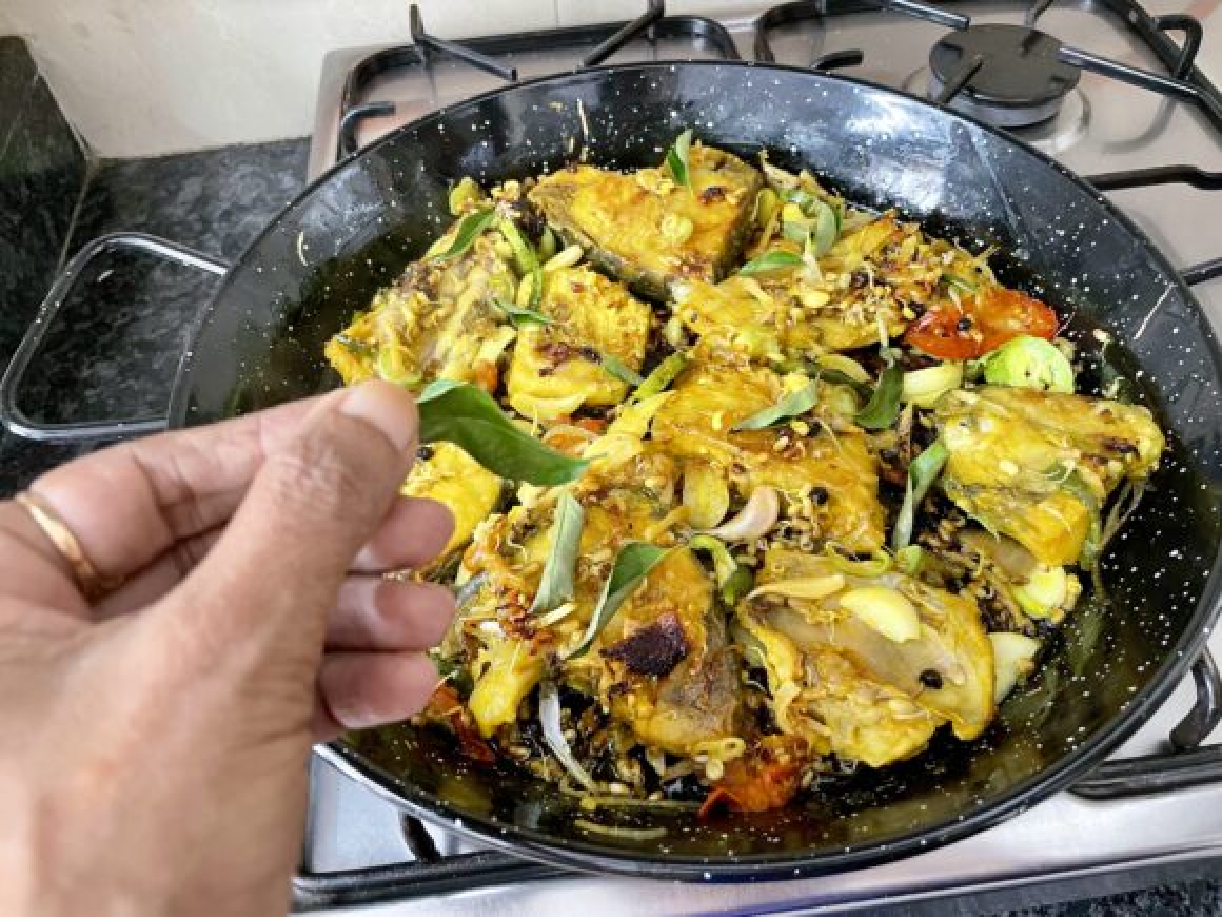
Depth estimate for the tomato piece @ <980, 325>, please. 0.568m
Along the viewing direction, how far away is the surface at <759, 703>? 0.487m
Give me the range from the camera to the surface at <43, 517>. 0.360m
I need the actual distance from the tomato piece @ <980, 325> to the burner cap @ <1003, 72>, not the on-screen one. 0.150m
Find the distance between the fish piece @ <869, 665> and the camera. 0.478m
